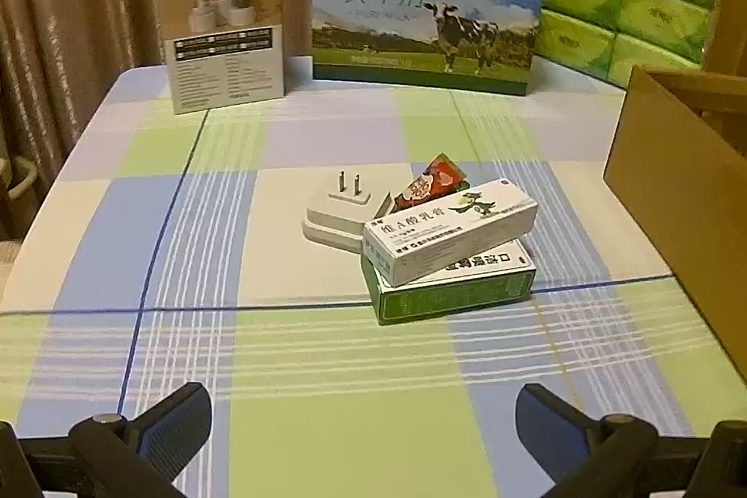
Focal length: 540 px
How wide is the white product box located at (408, 243) where the fingers would close on it?
Answer:
around 0.045 m
Need depth of the white product box located at (408, 243) from the camera.
Answer:
around 0.335 m
